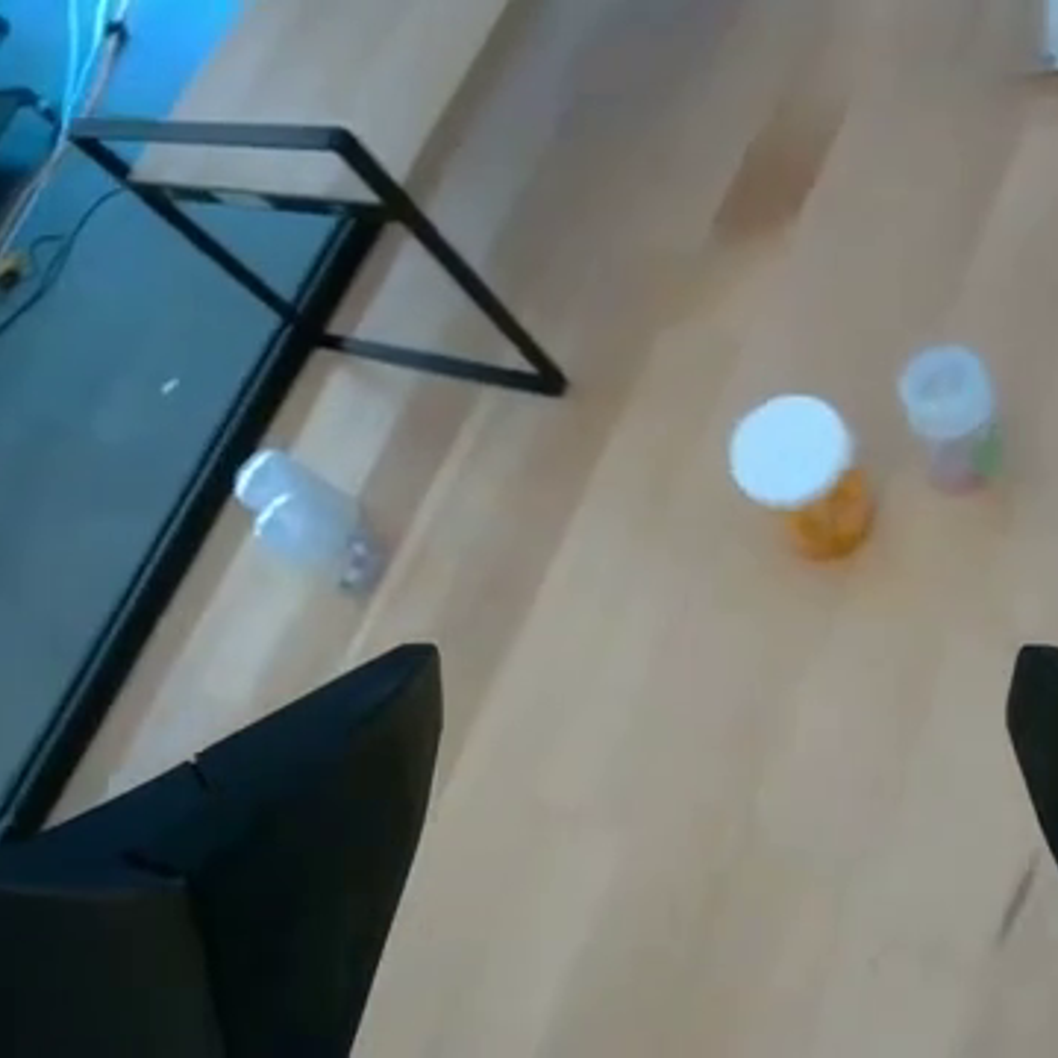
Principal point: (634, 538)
Determine the 3D coordinates of the white bottle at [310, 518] in the camera frame, defined as x right, y down, z forward, and express them in cm.
=> (-16.1, -1.0, 47.3)
